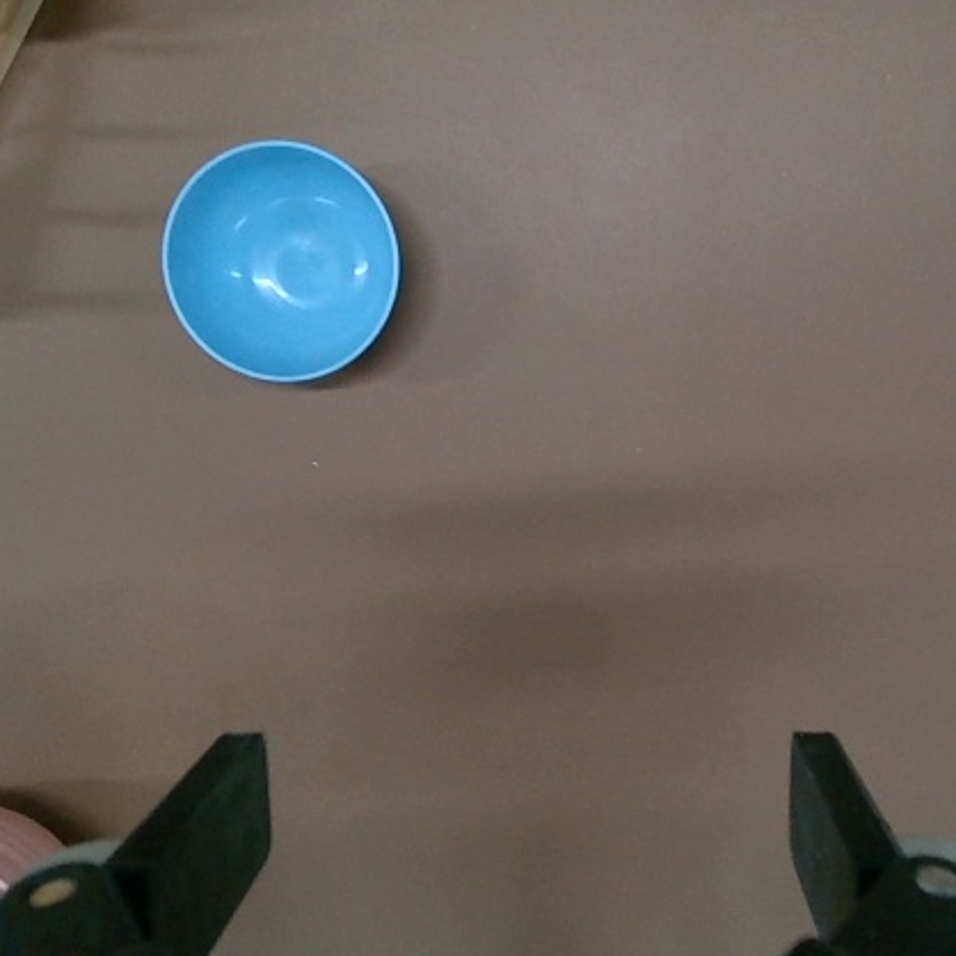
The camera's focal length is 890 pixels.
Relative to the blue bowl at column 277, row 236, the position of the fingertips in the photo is lower.
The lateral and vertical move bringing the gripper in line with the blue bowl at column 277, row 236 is 176 millimetres left and 138 millimetres up.
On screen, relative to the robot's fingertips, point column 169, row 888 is lower.
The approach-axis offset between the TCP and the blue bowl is 377 millimetres.
